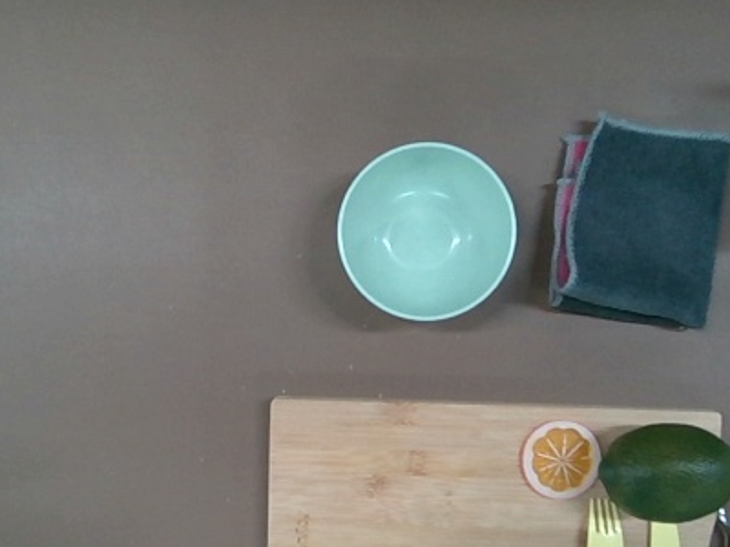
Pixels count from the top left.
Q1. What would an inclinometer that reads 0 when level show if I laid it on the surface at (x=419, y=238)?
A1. 5 degrees

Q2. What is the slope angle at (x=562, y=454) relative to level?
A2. 1 degree

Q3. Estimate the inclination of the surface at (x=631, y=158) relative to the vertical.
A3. 82 degrees

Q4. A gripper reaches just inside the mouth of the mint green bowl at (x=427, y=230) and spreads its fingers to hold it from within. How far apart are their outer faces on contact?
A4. 0.111 m

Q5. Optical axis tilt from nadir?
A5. 2 degrees

